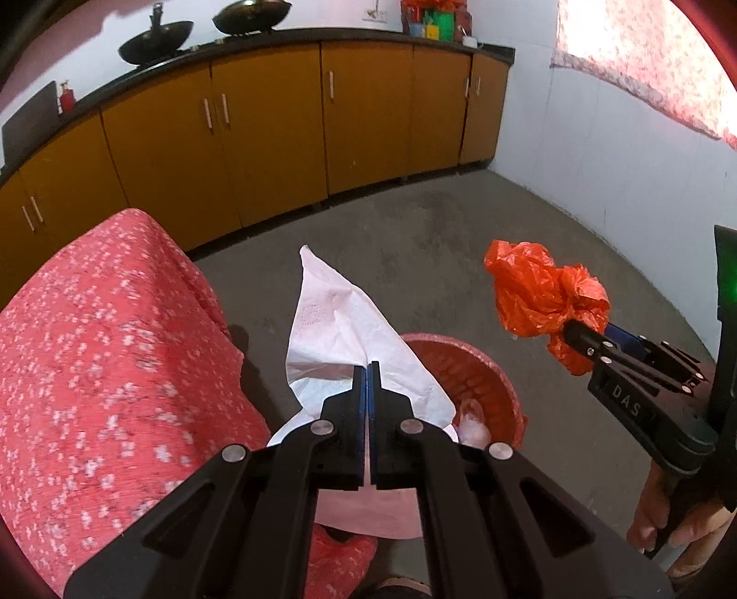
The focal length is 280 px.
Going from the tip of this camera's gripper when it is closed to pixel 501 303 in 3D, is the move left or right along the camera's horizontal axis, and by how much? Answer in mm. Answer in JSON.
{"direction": "right", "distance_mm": 91}

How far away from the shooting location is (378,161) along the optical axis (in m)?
1.144

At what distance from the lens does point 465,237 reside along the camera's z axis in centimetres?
106.5

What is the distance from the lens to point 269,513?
4.5cm

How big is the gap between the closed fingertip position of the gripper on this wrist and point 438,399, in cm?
4.4

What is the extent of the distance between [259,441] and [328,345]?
28.2cm

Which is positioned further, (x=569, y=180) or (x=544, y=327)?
(x=569, y=180)

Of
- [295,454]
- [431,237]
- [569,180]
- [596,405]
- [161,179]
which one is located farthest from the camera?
[569,180]

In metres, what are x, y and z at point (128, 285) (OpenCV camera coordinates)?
(-0.222, -0.013, 0.193)

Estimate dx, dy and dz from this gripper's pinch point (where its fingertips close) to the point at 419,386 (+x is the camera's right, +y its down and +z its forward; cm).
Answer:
(2.7, 1.0, 0.9)

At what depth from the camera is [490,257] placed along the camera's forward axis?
180 millimetres

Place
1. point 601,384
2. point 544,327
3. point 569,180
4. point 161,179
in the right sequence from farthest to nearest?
point 569,180 → point 161,179 → point 544,327 → point 601,384

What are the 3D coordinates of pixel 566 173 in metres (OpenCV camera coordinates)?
(1.085, -0.692, 1.158)

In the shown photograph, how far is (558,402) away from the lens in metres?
0.601

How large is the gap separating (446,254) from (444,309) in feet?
0.863

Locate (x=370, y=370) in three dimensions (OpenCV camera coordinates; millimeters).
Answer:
(1, 30, 117)

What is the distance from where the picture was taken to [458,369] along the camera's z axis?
1.454 feet

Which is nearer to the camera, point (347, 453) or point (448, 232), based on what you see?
point (347, 453)

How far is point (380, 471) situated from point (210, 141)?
0.990m

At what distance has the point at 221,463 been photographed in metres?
0.058

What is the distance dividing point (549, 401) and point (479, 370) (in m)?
0.398

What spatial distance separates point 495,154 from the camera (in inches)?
59.24

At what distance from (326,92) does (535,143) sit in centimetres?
119.3

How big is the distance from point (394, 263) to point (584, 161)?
1201mm

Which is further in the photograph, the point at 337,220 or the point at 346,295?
the point at 337,220

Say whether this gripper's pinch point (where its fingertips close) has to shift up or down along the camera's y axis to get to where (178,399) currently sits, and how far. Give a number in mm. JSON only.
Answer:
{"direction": "down", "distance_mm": 34}

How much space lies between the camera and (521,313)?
0.166 meters
